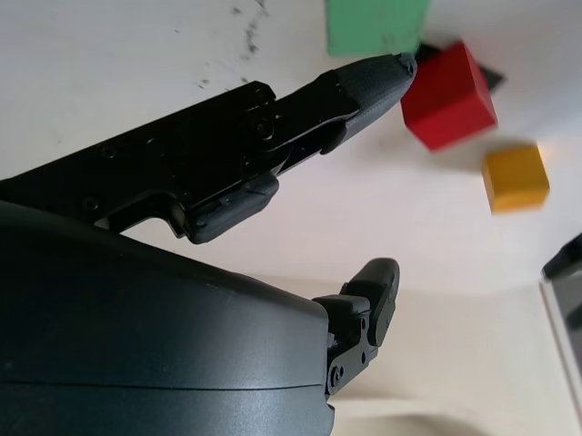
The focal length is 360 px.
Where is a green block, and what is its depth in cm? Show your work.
Position in the image: (376, 25)
Edges: (326, 29), (422, 29)
Size in the image = 422 - 326 = 96 px
Actual size ~ 4.8 cm
Depth = focal length * actual size / size in the image = 360 * 4.8 / 96 = 18.0 cm
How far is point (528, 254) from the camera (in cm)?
63.5
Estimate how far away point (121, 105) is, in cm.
29.2
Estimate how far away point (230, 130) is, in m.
0.088
